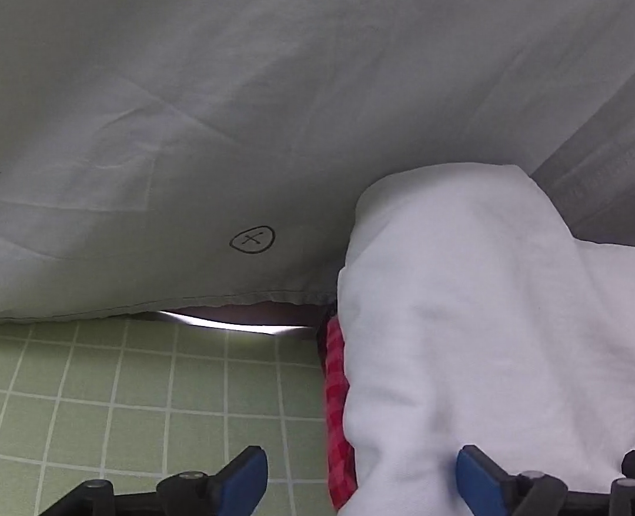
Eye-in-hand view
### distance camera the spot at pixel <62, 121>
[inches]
Roughly 7.5 in

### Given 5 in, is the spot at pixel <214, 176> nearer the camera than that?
No

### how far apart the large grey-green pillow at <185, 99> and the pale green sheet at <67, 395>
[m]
Roughly 0.161 m

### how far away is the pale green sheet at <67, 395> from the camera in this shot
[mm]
Roughly 199 mm

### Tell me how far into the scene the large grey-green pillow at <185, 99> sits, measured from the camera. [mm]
Roughly 191 mm

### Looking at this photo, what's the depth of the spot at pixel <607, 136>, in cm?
Roughly 22.5 cm

